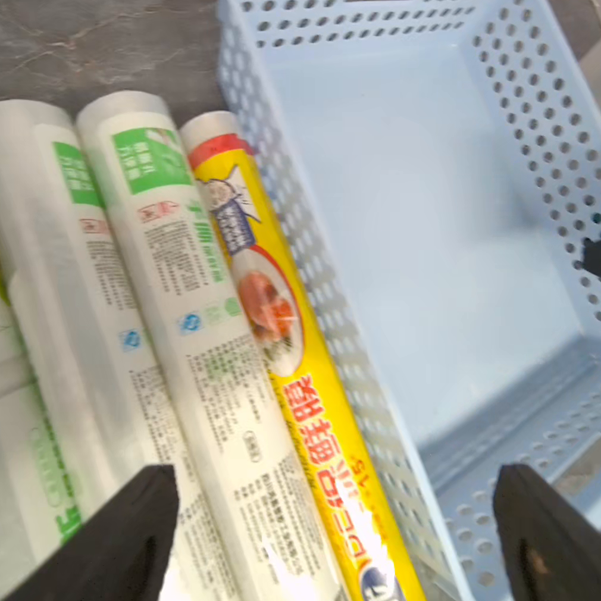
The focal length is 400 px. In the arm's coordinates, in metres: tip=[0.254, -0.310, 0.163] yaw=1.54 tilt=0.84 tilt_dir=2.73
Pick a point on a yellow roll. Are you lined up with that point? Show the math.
Yellow roll: pixel (297, 352)
Going straight down, the gripper lands at: (240, 436)
Error right in the picture ≈ 0.029 m
Error up in the picture ≈ 0.038 m
Picture right, in the arm's axes = (cos(yaw), sin(yaw)) = (cos(1.54), sin(1.54)) = (0.031, 1.000)
Picture up, in the arm's axes = (-sin(yaw), cos(yaw)) = (-1.000, 0.031)
Move = error right × picture right + error up × picture up = 0.029 × (0.031, 1.000) + 0.038 × (-1.000, 0.031) = (-0.037, 0.030) m
Target = tip + move = (0.254, -0.310) + (-0.037, 0.030) = (0.217, -0.280) m
Length of the move = √((-0.037)² + 0.030²) = 0.048 m
Lined up (within 0.02 m)? 0.048 ≥ 0.02, so no
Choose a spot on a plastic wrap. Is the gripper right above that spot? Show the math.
Plastic wrap: pixel (143, 289)
Going straight down, the gripper lands at: (240, 436)
Error right in the picture ≈ -0.049 m
Error up in the picture ≈ 0.063 m
Picture right, in the arm's axes = (cos(yaw), sin(yaw)) = (cos(1.54), sin(1.54)) = (0.031, 1.000)
Picture up, in the arm's axes = (-sin(yaw), cos(yaw)) = (-1.000, 0.031)
Move = error right × picture right + error up × picture up = -0.049 × (0.031, 1.000) + 0.063 × (-1.000, 0.031) = (-0.065, -0.047) m
Target = tip + move = (0.254, -0.310) + (-0.065, -0.047) = (0.189, -0.357) m
Length of the move = √((-0.065)² + (-0.047)²) = 0.080 m
Lined up (within 0.02 m)? 0.080 ≥ 0.02, so no
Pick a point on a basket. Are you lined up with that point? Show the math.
Basket: pixel (549, 111)
Going straight down, the gripper lands at: (240, 436)
Error right in the picture ≈ 0.239 m
Error up in the picture ≈ 0.224 m
Picture right, in the arm's axes = (cos(yaw), sin(yaw)) = (cos(1.54), sin(1.54)) = (0.031, 1.000)
Picture up, in the arm's axes = (-sin(yaw), cos(yaw)) = (-1.000, 0.031)
Move = error right × picture right + error up × picture up = 0.239 × (0.031, 1.000) + 0.224 × (-1.000, 0.031) = (-0.217, 0.246) m
Target = tip + move = (0.254, -0.310) + (-0.217, 0.246) = (0.037, -0.064) m
Length of the move = √((-0.217)² + 0.246²) = 0.328 m
Lined up (within 0.02 m)? 0.328 ≥ 0.02, so no
